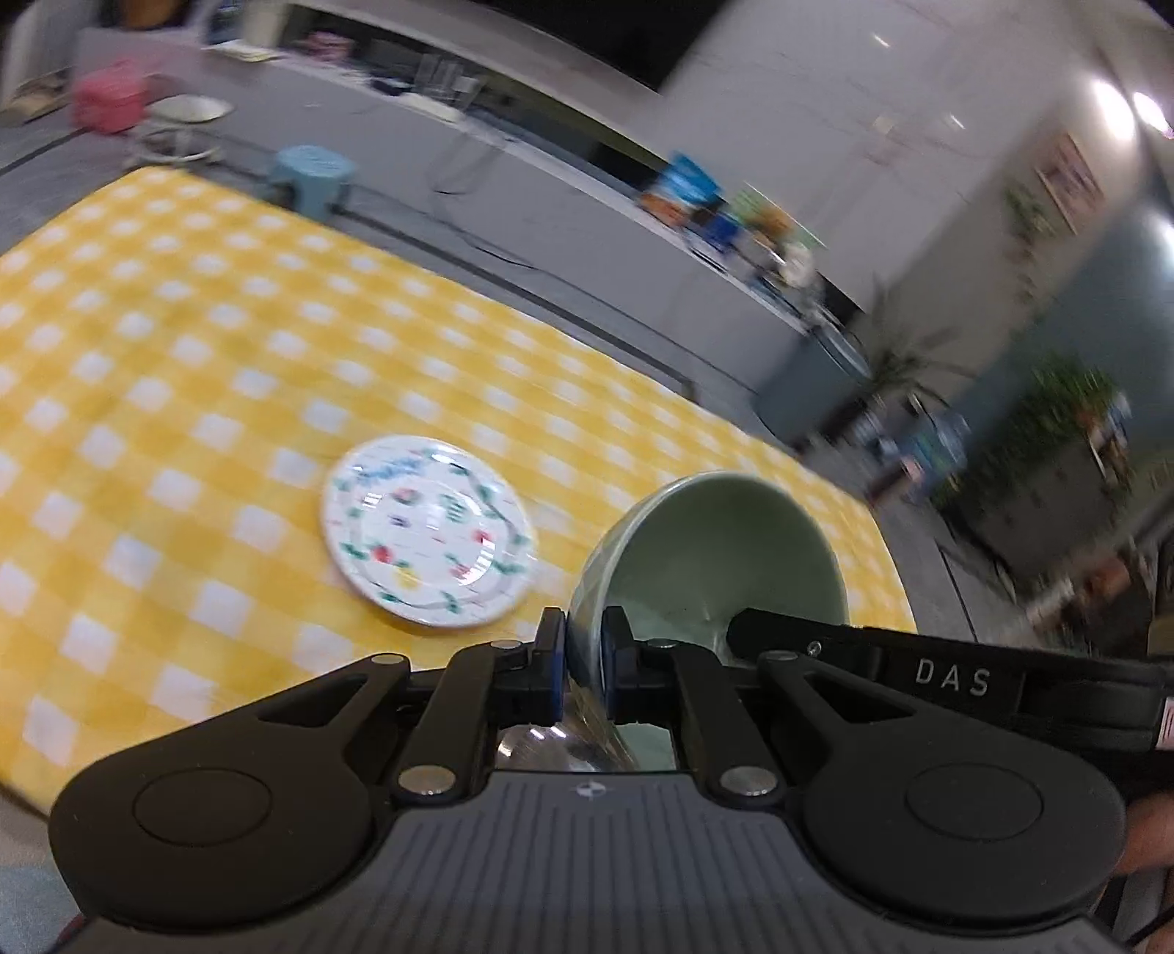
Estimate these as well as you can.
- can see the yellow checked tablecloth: True
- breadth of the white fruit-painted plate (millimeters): 150
